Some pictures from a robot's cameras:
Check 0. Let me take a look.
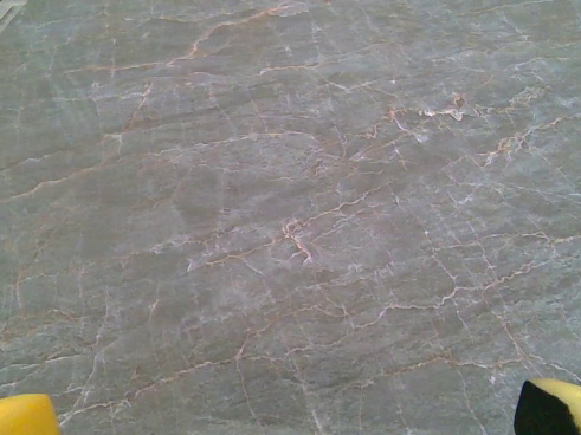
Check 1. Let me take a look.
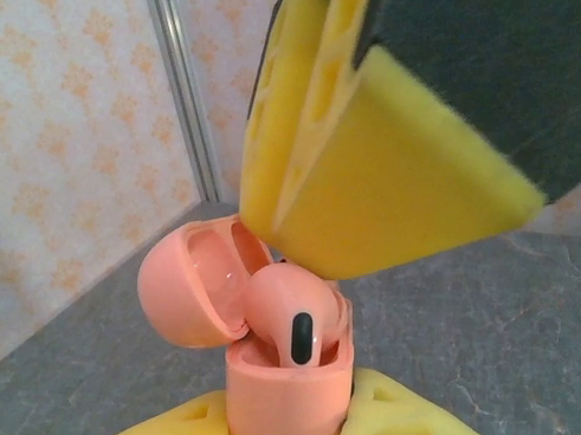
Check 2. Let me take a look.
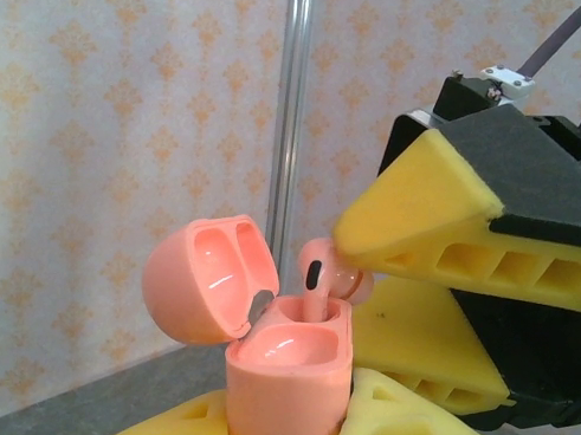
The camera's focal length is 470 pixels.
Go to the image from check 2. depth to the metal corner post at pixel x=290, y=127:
89.4 centimeters
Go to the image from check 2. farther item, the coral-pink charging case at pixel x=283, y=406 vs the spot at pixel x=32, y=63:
The spot at pixel x=32, y=63
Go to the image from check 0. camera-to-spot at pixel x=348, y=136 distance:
23.2 centimeters
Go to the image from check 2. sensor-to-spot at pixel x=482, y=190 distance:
10.4 centimeters
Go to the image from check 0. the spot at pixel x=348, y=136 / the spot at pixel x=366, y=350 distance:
11.1 centimeters
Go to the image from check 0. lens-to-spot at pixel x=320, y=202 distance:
20.7 centimeters
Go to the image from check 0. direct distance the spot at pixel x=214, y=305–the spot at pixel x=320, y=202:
6.5 centimeters
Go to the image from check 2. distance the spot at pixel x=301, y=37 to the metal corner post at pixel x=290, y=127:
16.3 centimeters
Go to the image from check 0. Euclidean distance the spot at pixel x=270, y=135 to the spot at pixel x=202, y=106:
4.6 centimeters
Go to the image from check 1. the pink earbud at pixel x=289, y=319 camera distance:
7.5 centimeters
